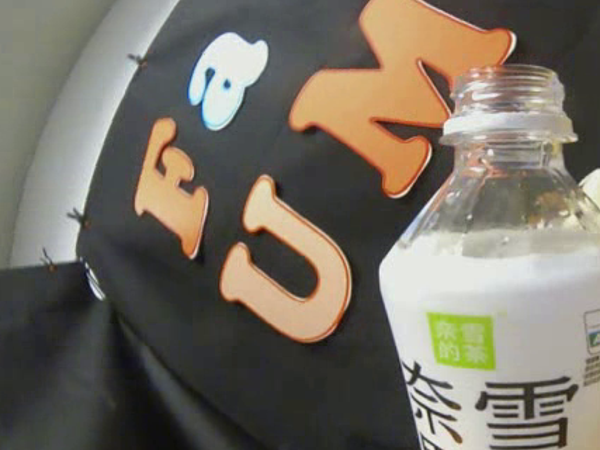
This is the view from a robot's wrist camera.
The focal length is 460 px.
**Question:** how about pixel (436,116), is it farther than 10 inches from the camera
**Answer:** Yes.

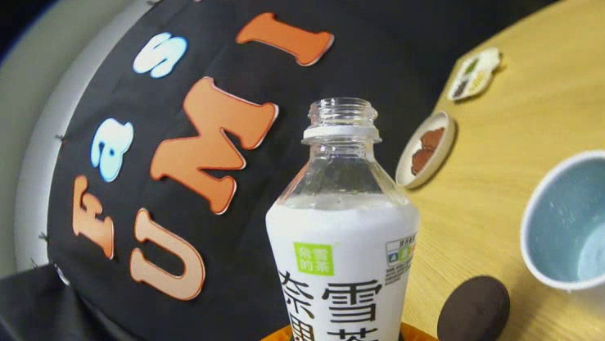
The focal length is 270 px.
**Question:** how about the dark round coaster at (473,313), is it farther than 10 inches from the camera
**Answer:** No.

